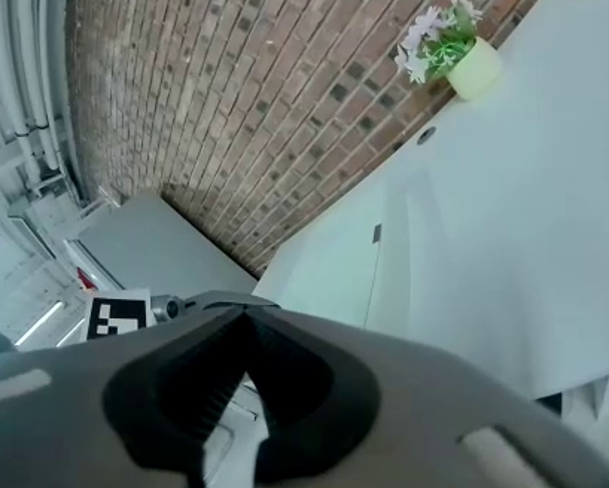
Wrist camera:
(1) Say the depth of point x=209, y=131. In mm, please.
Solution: Point x=209, y=131 sits about 746 mm away.
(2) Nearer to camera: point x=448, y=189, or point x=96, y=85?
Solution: That's point x=448, y=189.
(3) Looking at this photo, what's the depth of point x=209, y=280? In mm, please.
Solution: The camera is 1060 mm from point x=209, y=280.
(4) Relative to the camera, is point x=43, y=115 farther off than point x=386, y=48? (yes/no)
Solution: Yes
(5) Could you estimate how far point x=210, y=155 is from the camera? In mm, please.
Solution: The camera is 828 mm from point x=210, y=155.
